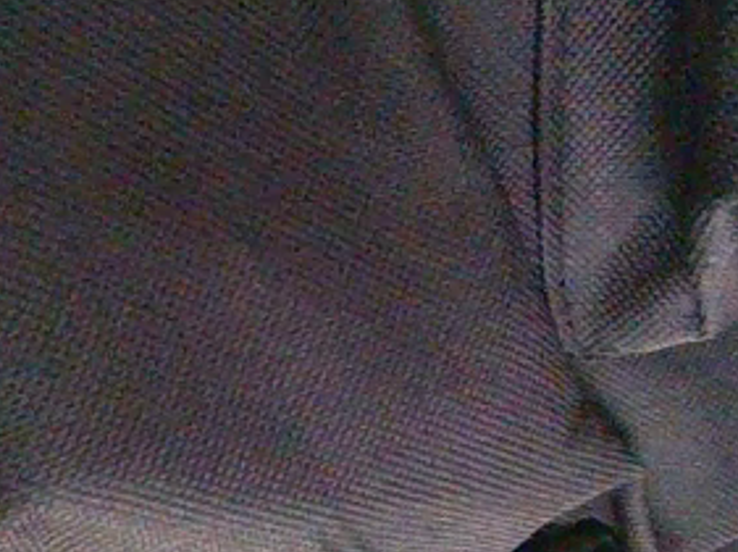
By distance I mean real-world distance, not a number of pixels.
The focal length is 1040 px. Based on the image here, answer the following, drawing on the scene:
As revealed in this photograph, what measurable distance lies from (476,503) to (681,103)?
5.5cm

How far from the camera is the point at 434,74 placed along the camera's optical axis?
0.12 metres

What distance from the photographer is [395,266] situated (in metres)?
0.12

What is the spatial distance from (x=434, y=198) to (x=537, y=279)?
0.73 inches

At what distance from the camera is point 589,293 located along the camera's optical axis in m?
0.13

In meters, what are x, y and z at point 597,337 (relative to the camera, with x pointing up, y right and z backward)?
(-0.008, 0.029, -0.137)

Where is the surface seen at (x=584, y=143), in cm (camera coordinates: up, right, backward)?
(1.6, 2.5, -12.6)

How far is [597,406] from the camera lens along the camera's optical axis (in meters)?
0.14

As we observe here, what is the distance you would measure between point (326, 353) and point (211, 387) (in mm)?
14

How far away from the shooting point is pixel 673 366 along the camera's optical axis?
5.93 inches

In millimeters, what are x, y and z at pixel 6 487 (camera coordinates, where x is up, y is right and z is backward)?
(-23, -39, -108)

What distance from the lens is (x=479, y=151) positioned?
0.12m

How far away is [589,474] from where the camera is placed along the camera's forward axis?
14.3cm

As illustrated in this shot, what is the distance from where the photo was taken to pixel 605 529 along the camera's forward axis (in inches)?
6.39

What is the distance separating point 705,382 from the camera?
0.16 m
